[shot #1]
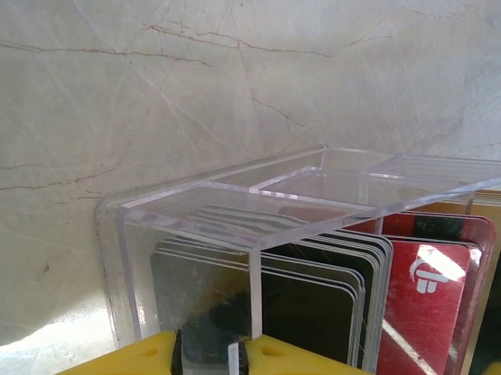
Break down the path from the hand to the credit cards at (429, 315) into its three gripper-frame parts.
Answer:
0.060 m right, 0.005 m up, 0.007 m forward.
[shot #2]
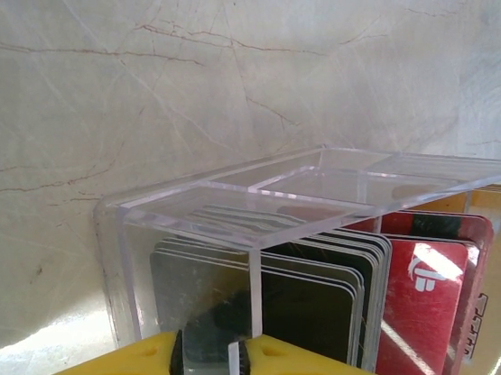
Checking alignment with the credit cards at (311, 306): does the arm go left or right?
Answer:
Right.
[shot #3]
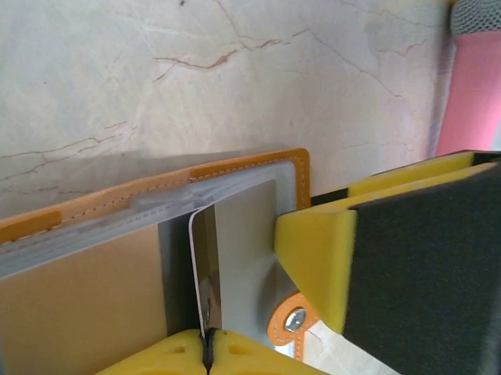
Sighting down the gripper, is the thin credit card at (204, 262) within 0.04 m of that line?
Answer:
Yes.
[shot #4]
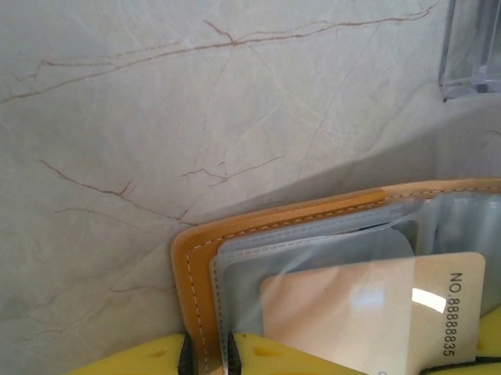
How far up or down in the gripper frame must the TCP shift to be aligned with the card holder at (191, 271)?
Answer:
0.024 m up.
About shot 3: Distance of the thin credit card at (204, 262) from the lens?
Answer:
~0.100 m.
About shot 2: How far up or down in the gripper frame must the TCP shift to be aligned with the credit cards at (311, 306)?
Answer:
0.018 m up.
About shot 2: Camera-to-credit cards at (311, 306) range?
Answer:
~0.082 m.
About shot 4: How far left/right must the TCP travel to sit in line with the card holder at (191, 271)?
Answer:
0.004 m left.
